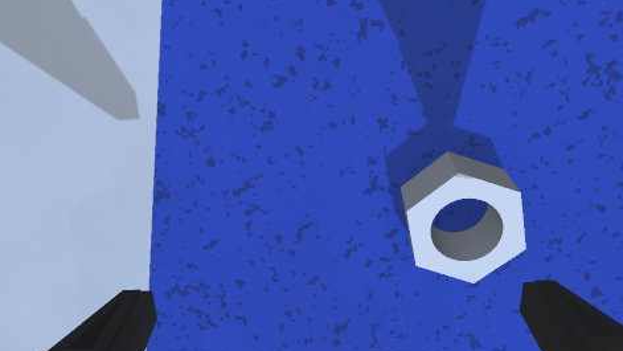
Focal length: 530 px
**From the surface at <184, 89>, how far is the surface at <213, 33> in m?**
Around 0.016 m, point to point.

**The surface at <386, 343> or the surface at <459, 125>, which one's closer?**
Going with the surface at <459, 125>.

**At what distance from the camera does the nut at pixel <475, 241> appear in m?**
0.133 m.

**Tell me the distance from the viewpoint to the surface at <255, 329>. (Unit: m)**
That's 0.156 m.

